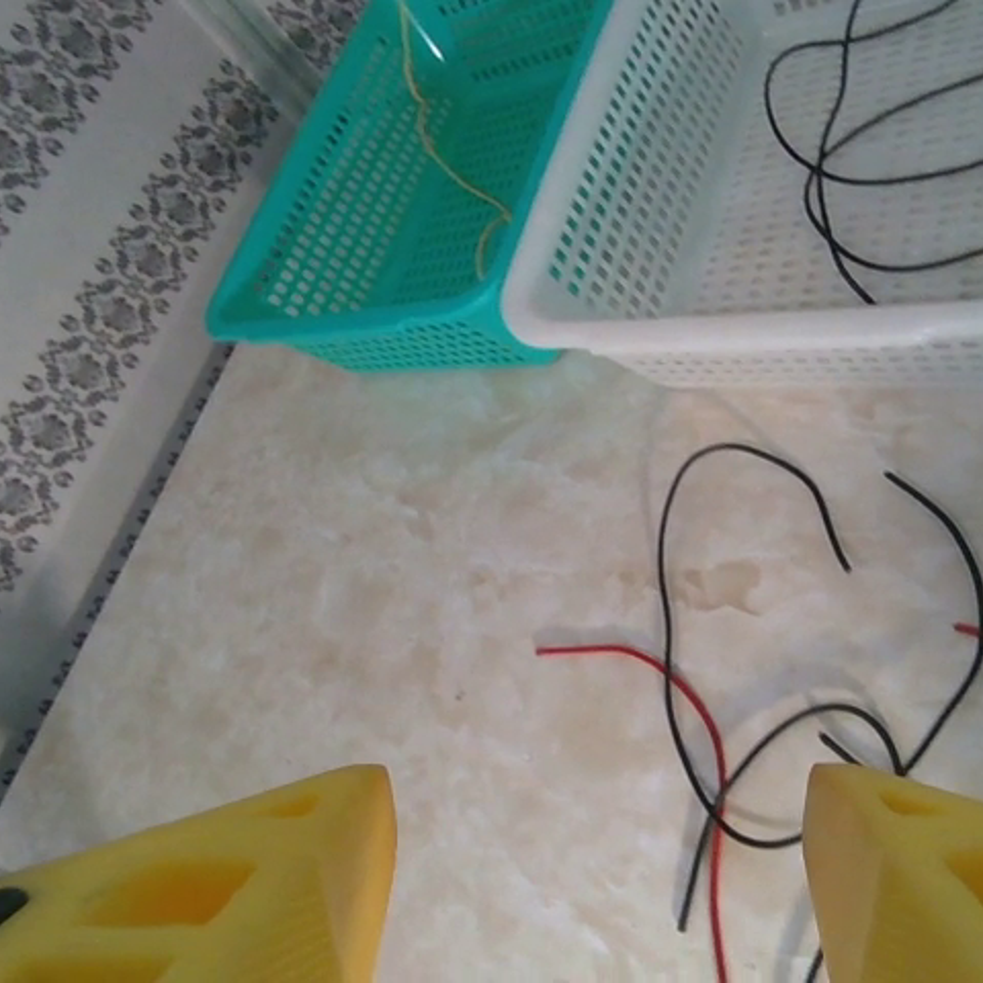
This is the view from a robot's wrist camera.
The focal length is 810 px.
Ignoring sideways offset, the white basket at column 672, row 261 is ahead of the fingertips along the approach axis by 41.7 centimetres.
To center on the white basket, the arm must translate right.
